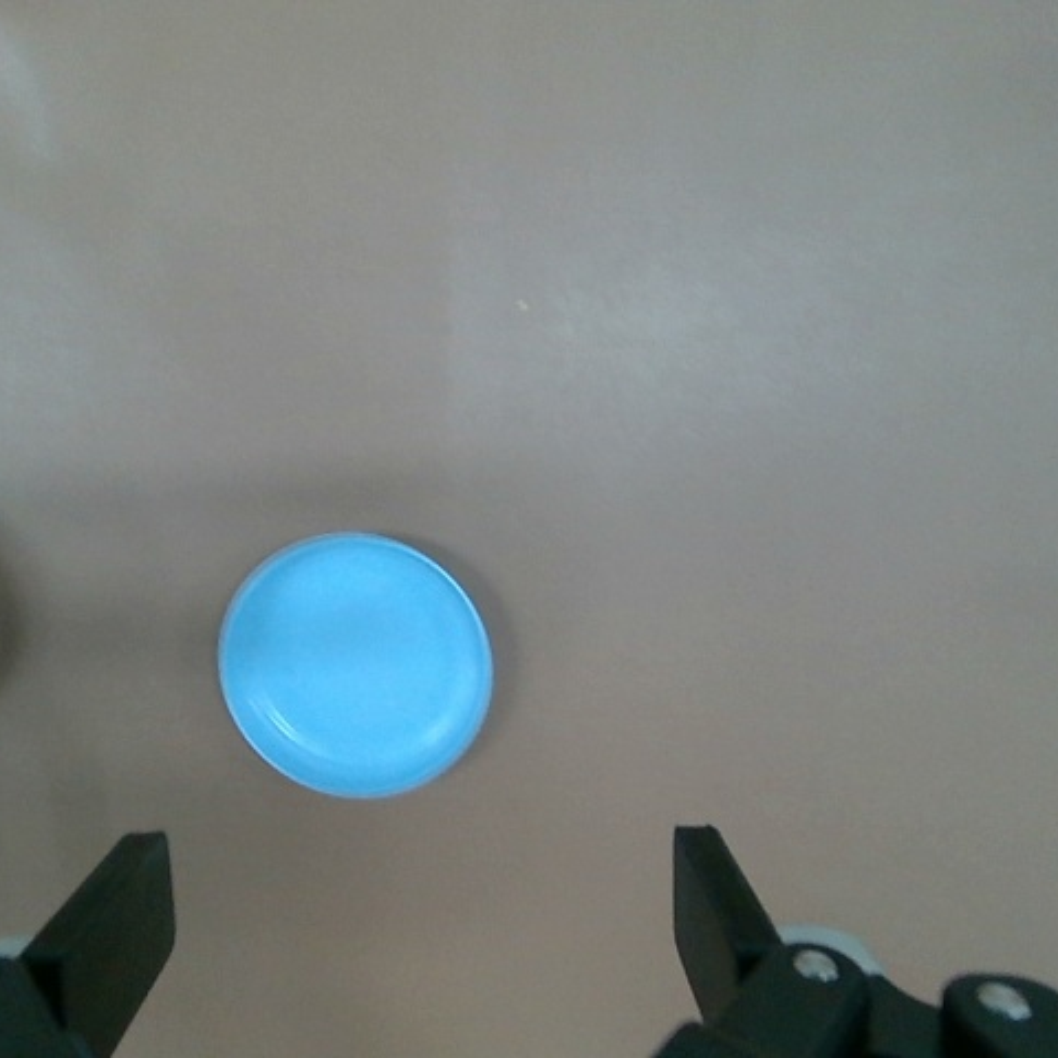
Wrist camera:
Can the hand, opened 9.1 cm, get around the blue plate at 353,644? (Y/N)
N
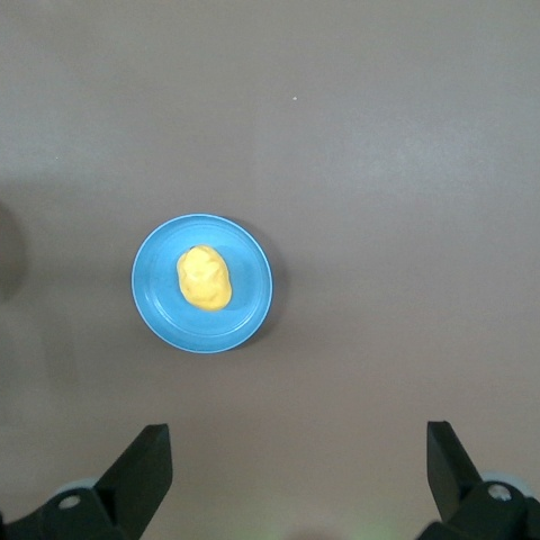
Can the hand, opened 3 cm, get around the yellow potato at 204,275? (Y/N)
N
